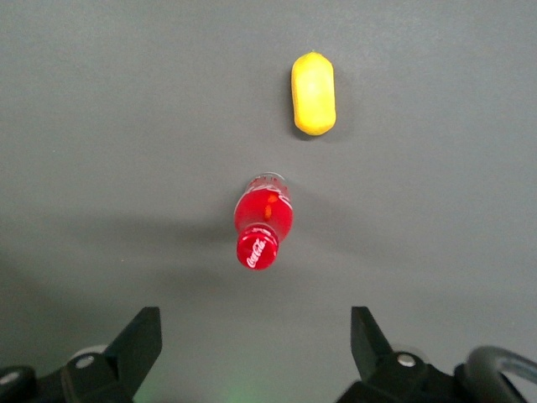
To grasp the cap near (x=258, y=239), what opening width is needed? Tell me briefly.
Approximately 1.0in.
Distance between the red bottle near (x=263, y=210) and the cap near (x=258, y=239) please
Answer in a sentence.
It's about 1.7in.
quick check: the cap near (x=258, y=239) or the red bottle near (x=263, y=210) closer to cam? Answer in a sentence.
That's the cap.
